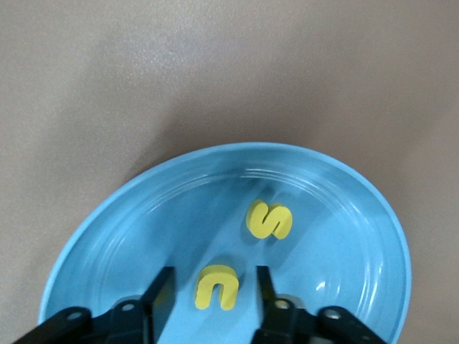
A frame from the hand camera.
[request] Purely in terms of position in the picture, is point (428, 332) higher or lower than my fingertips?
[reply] lower
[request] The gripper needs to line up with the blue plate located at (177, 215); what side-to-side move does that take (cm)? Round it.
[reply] left 2 centimeters
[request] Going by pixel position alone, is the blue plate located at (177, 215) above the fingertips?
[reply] yes
